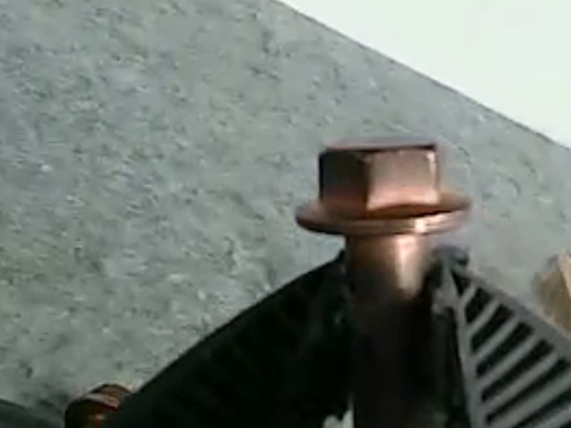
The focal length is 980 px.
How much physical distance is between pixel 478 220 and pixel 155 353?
20.1 cm

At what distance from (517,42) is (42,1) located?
0.253 m

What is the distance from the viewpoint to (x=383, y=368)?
0.383 feet

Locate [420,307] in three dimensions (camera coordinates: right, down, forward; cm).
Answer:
(1.6, 1.1, 11.8)

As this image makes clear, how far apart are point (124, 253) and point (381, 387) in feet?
0.654

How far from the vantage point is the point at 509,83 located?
528 millimetres

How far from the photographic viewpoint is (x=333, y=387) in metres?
0.117

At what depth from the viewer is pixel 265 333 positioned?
116mm

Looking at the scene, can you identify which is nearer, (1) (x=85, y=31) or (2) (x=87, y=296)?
(2) (x=87, y=296)

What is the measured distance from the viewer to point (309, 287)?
124 mm

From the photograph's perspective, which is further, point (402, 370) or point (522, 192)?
point (522, 192)

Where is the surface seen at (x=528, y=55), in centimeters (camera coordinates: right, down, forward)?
(13.1, -8.6, 51.5)

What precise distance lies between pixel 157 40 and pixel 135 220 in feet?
0.359

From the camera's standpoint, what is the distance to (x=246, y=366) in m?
0.110

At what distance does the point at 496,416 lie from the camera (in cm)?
9.4

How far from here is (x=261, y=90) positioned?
416 millimetres

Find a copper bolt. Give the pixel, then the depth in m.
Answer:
(389, 348), 0.117 m

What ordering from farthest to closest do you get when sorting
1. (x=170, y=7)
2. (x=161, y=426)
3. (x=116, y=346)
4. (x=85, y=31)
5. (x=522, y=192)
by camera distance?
(x=522, y=192) → (x=170, y=7) → (x=85, y=31) → (x=116, y=346) → (x=161, y=426)
